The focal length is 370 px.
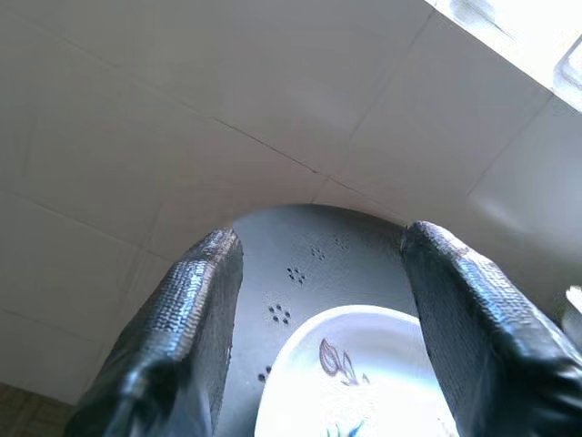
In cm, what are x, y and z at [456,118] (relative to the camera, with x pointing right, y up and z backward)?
(20.8, 11.7, -46.3)

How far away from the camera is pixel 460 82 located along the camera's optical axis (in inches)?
17.40

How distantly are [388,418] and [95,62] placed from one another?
46.0 centimetres

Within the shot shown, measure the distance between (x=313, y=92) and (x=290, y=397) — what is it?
0.35 m

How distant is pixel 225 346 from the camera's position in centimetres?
7.8

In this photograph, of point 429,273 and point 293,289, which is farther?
point 293,289

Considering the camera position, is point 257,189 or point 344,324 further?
point 257,189

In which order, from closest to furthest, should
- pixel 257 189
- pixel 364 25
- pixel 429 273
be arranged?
pixel 429 273 < pixel 364 25 < pixel 257 189

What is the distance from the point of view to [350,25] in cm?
41.0

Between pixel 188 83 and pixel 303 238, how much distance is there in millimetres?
240

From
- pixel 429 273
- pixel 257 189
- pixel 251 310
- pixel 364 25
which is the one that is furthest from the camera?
pixel 257 189

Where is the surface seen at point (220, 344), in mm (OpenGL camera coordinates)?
(-14, -27, -74)

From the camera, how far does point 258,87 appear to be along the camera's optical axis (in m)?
0.44

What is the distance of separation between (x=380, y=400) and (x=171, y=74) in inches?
15.69

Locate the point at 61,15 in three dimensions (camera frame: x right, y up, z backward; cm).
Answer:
(-25.3, 21.5, -40.3)

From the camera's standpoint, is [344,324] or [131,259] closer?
[344,324]

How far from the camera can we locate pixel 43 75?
1.422 ft

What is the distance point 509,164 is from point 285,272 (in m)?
0.38

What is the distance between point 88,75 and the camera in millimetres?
433

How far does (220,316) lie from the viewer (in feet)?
0.24

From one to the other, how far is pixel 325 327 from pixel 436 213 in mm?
364

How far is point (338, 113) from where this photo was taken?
456 millimetres

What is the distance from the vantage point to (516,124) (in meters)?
0.47
